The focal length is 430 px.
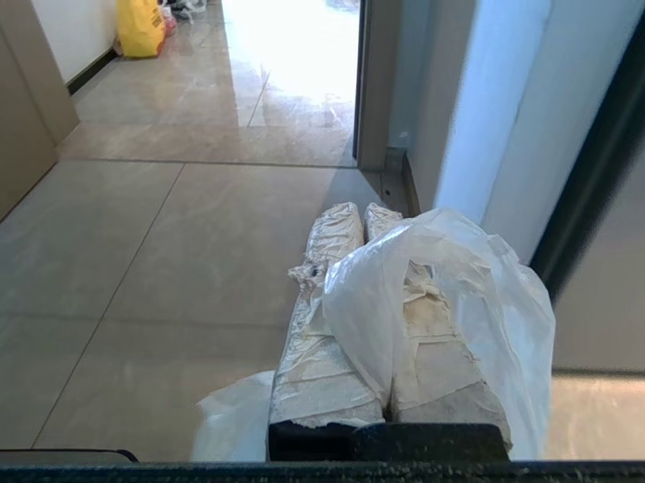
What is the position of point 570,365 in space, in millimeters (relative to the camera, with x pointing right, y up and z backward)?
(466, -234, -816)

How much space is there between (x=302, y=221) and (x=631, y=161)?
778 mm

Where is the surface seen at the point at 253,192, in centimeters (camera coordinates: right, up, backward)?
(-20.3, 14.3, -126.8)

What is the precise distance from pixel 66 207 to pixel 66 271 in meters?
0.267

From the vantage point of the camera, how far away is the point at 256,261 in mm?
1057

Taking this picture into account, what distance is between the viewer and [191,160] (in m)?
1.393

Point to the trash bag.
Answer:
[463,289]

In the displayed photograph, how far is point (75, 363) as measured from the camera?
33.28 inches

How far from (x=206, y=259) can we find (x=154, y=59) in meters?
1.449

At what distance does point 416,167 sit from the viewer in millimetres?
1167

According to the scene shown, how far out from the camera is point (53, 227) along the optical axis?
114.9 centimetres

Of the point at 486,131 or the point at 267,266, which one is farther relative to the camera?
the point at 267,266

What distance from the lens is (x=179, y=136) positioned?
151.4 cm

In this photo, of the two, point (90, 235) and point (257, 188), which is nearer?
point (90, 235)

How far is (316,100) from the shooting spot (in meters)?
1.734

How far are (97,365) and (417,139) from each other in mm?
918

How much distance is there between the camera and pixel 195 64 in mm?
2019

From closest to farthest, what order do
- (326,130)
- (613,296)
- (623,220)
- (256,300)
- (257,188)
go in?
(623,220)
(613,296)
(256,300)
(257,188)
(326,130)
